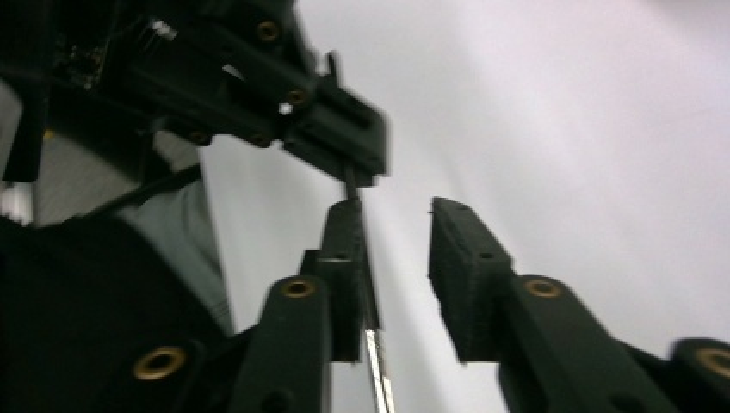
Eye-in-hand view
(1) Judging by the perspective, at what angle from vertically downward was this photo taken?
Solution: around 19 deg
